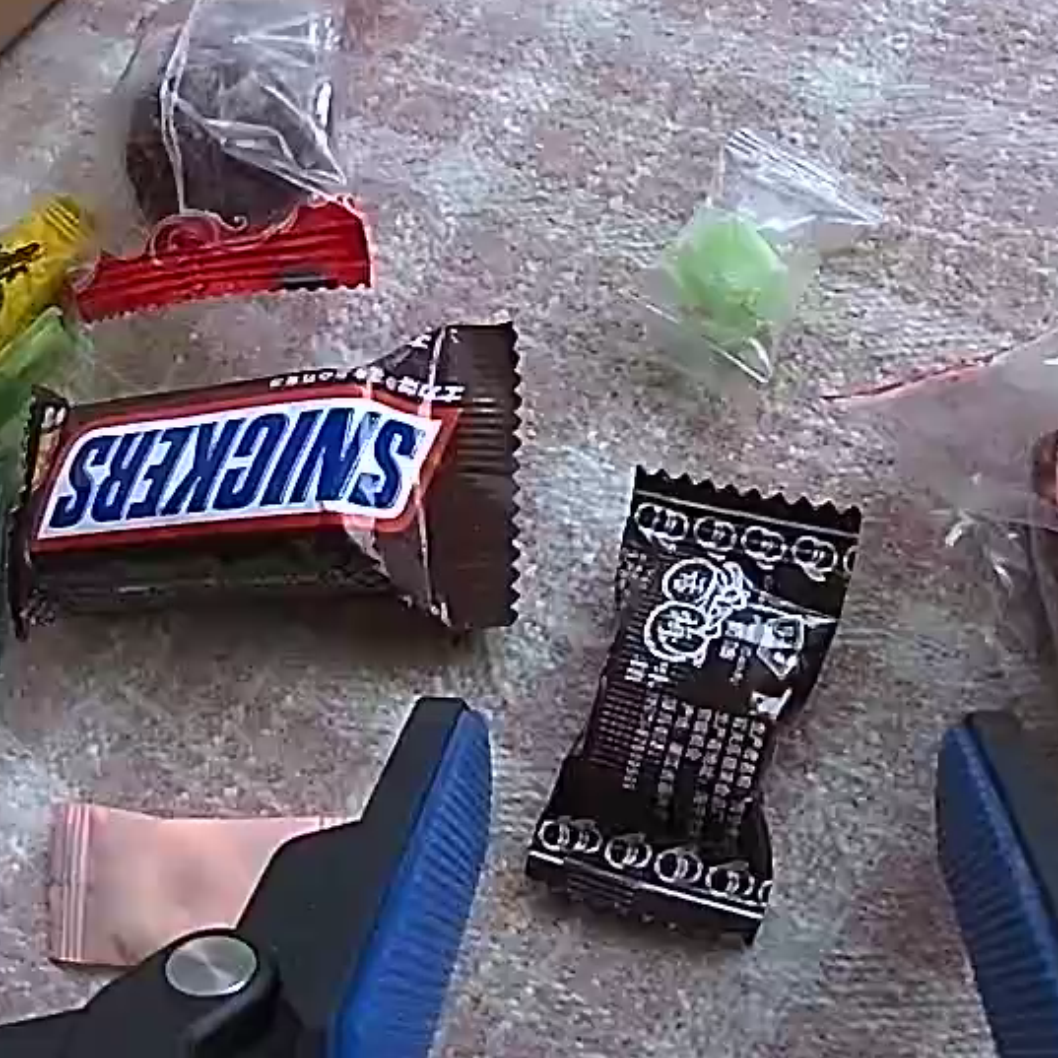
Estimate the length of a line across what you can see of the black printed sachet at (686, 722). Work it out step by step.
True size ≈ 5.1 cm
Endpoints: (638, 913), (745, 489)
Apparent size = √((745 - 638)² + (913 - 489)²) = 437 px
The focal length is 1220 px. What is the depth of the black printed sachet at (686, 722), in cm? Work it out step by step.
Distance from the camera = focal length · true size / apparent size = 1220 · 5.1 / 437 = 14.2 cm
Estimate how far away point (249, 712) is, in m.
0.150
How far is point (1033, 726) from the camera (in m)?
0.133
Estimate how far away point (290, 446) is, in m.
0.147
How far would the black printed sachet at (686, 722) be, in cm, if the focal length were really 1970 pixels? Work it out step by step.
Distance from the camera = focal length · true size / apparent size = 1970 · 5.1 / 437 = 23.0 cm
